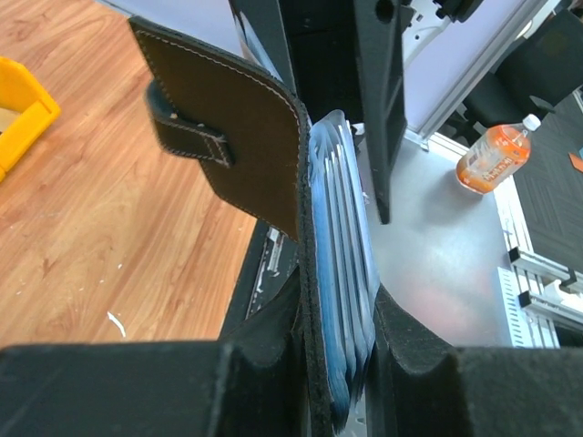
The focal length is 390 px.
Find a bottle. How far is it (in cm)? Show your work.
Position in the image: (495, 158)
Edge pixels: (466, 186), (536, 116)
Size in the image = sqrt((536 - 466)**2 + (186 - 116)**2) = 99 px
Actual size ~ 20.4 cm
Depth = focal length * actual size / size in the image = 390 * 20.4 / 99 = 80.4 cm
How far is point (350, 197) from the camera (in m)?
0.10
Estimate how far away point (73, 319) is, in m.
0.41
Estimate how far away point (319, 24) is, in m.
0.18
